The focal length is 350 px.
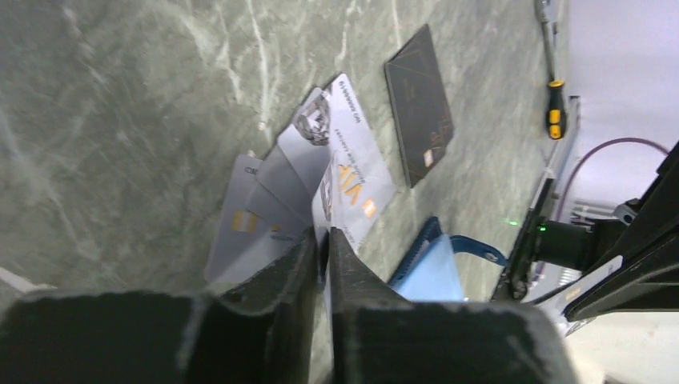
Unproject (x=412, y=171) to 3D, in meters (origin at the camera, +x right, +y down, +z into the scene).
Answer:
(0.051, -0.015, 0.237)

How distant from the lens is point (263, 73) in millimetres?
142

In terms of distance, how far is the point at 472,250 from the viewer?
298mm

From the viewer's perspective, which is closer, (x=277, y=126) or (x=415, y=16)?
(x=277, y=126)

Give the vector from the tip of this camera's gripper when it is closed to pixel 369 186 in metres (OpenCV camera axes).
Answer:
(0.025, -0.022, 0.058)

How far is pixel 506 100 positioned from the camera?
0.36 meters

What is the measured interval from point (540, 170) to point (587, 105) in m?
0.22

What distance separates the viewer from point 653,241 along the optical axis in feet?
0.56

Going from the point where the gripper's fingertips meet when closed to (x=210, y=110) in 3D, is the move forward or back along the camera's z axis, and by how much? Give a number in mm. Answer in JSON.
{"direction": "back", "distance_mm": 21}

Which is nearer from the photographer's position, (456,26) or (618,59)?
(456,26)

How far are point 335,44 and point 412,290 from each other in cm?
17.3

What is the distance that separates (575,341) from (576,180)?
160.6 cm

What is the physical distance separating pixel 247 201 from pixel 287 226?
0.03 metres

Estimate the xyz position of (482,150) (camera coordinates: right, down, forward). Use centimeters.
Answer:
(13.8, -4.1, 33.0)

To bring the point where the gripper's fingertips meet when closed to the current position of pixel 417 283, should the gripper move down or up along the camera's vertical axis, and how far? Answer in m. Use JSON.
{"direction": "down", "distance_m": 0.048}

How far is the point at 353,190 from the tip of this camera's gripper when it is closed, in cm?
5.3

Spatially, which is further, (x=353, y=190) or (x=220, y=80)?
(x=353, y=190)

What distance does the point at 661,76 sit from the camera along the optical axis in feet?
1.70

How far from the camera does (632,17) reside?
19.08 inches

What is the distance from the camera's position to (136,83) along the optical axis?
10.9cm

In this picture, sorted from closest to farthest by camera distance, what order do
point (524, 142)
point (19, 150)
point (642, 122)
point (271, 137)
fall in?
point (19, 150), point (271, 137), point (524, 142), point (642, 122)

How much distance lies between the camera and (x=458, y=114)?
0.28 meters

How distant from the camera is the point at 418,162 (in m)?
0.24

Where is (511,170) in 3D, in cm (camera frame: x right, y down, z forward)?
(20.4, -2.9, 40.6)

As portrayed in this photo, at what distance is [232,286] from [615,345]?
7.028 ft

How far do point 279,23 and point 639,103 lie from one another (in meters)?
0.68

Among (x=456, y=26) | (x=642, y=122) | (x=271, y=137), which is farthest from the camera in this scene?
(x=642, y=122)
